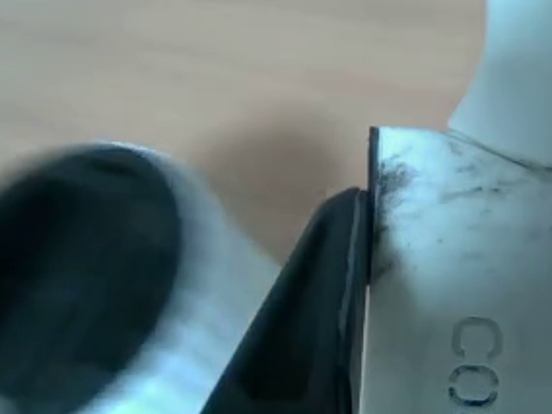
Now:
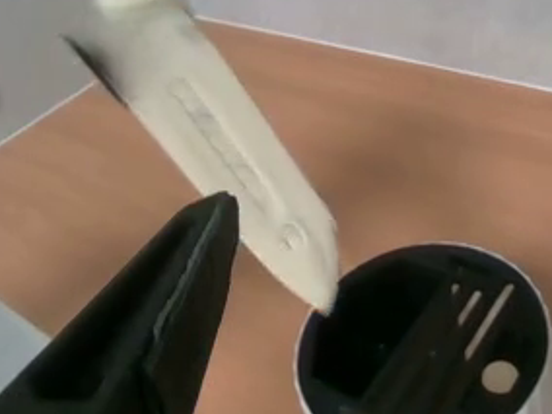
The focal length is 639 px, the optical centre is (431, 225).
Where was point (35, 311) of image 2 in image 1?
out of view
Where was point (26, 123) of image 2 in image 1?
out of view
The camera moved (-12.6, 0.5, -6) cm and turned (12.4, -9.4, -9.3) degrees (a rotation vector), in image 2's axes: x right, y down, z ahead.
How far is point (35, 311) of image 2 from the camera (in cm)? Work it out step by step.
In image 1: out of view, so can't triangulate
Estimated depth ≈ 72.5 cm
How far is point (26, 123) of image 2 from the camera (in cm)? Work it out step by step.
In image 1: out of view, so can't triangulate
Estimated depth ≈ 102.3 cm
